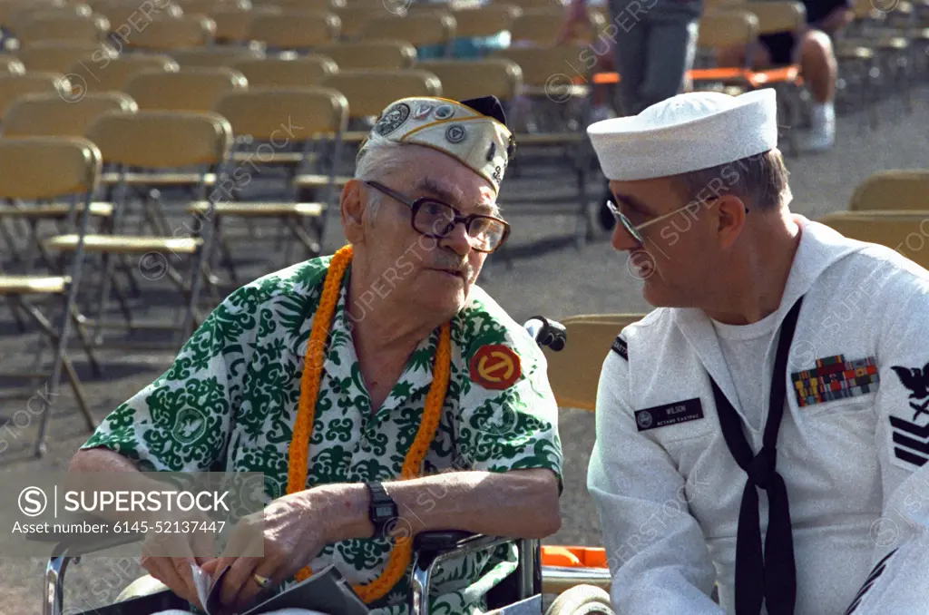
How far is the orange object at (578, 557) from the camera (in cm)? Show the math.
Edges: (541, 555), (606, 557)
True size ~ 14.9 cm
Size in the image = sqrt((606 - 541)**2 + (557 - 555)**2) = 65 px
Focal length ~ 1480 px
Distance = focal length * true size / size in the image = 1480 * 14.9 / 65 = 339.3 cm
